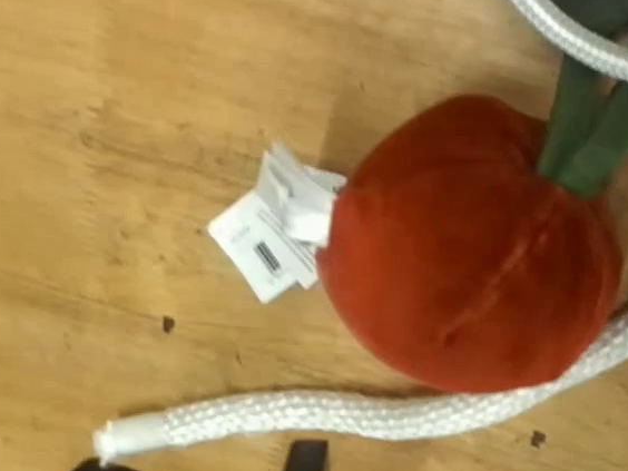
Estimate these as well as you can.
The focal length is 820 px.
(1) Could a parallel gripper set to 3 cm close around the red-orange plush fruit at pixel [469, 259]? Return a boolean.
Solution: false
